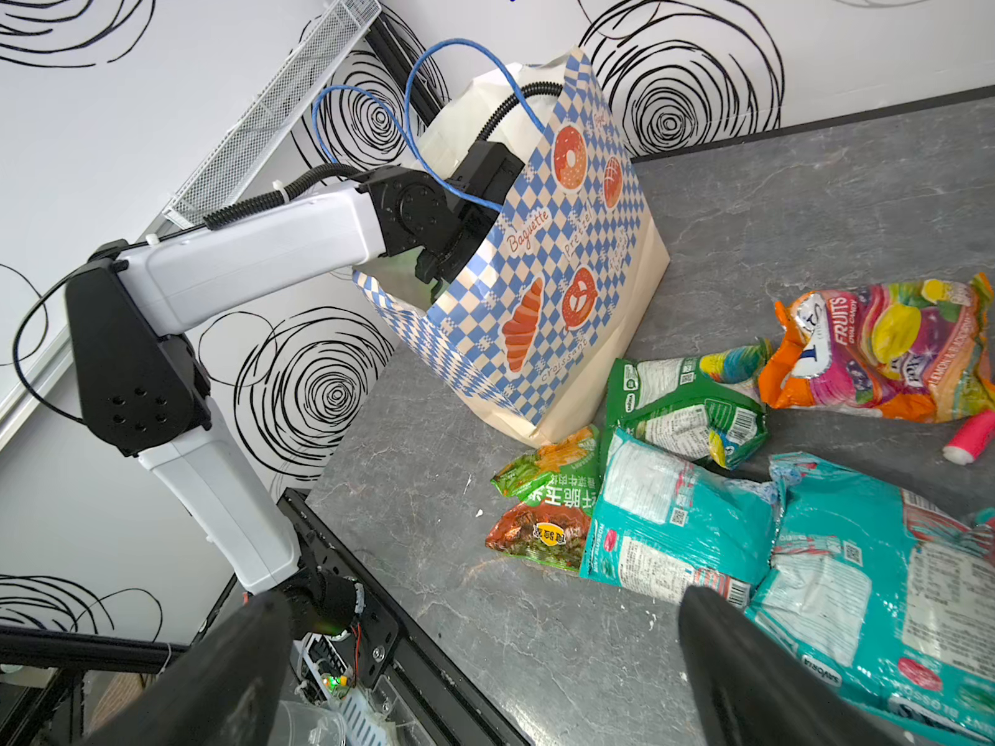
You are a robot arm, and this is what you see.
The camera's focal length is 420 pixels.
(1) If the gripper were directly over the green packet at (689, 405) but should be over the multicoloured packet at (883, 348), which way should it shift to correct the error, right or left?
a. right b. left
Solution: a.
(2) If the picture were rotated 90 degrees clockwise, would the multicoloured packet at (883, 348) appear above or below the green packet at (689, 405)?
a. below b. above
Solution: a.
